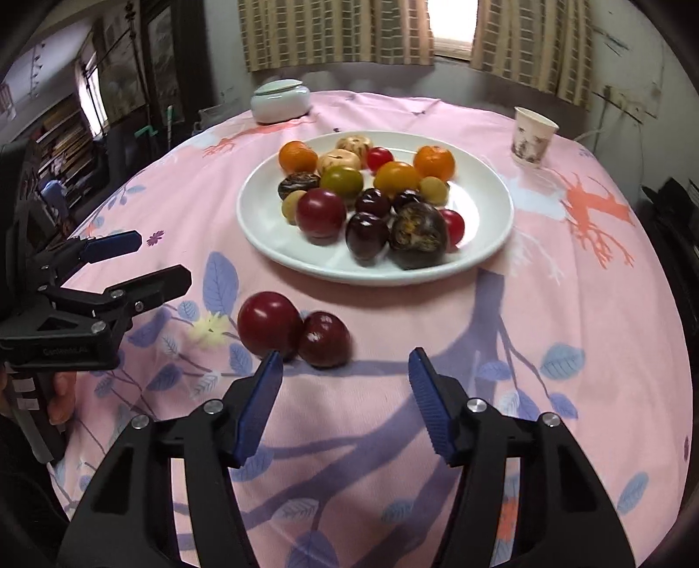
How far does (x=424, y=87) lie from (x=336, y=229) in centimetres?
105.8

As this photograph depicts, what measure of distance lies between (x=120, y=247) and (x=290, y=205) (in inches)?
6.12

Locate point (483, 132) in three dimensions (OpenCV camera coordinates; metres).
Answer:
(0.249, -0.282, 0.398)

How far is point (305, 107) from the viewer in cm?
49.3

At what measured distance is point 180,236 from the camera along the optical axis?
0.808 ft

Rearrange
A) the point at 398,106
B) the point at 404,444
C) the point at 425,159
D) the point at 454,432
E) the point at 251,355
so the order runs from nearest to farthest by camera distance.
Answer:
1. the point at 454,432
2. the point at 404,444
3. the point at 251,355
4. the point at 425,159
5. the point at 398,106

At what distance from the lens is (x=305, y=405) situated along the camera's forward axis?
0.452 feet

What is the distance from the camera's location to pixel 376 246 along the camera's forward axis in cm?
18.0

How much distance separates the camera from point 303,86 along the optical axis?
477 mm

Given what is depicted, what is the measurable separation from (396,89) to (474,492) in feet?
4.089

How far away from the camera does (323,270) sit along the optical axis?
0.156m

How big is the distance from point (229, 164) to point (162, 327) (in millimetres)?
287

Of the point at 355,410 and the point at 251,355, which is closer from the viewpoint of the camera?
the point at 355,410

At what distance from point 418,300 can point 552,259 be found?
14.0 cm

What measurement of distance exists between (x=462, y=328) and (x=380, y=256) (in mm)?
79

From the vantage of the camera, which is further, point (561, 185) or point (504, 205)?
point (561, 185)

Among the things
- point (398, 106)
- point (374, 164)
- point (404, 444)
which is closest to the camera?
point (404, 444)

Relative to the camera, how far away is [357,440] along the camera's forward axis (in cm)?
12.4

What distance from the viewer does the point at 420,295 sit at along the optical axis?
0.181 meters

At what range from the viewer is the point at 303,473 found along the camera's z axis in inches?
4.41

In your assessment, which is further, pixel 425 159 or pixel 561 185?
pixel 561 185

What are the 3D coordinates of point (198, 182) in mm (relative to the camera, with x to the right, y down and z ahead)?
(-219, -148, 327)

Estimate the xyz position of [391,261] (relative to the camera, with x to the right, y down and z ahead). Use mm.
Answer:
(30, -17, 195)
